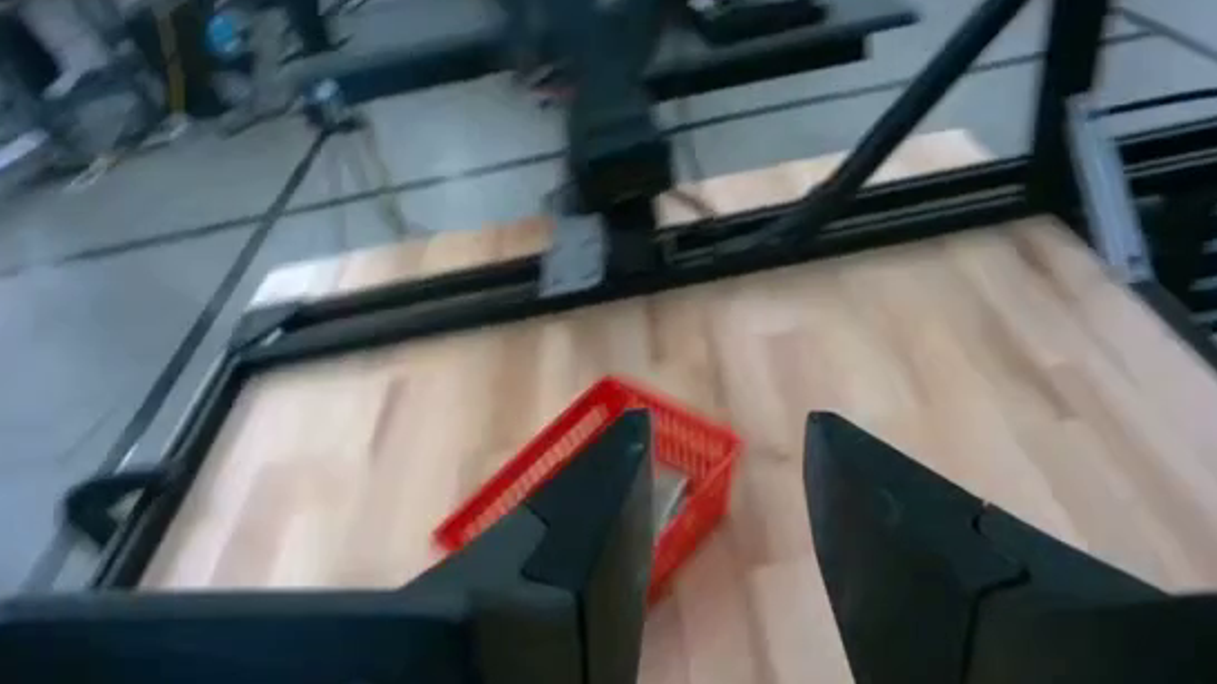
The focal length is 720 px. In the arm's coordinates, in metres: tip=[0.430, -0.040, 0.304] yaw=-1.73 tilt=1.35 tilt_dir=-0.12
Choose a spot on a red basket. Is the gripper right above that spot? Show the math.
Red basket: pixel (696, 446)
Going straight down, the gripper lands: below the image
Gap right in the image ≈ -0.032 m
Gap up in the image ≈ 0.253 m
Image right, in the arm's axes = (cos(yaw), sin(yaw)) = (cos(-1.73), sin(-1.73)) = (-0.159, -0.987)
Image up, in the arm's axes = (-sin(yaw), cos(yaw)) = (0.987, -0.159)
Move = gap right · image right + gap up · image up = -0.032 · (-0.159, -0.987) + 0.253 · (0.987, -0.159) = (0.255, -0.009) m
Goal = tip + move = (0.430, -0.040) + (0.255, -0.009) = (0.685, -0.049) m
Length of the move = √(0.255² + (-0.009)²) = 0.255 m
Lined up (within 0.02 m)? 0.255 ≥ 0.02, so no
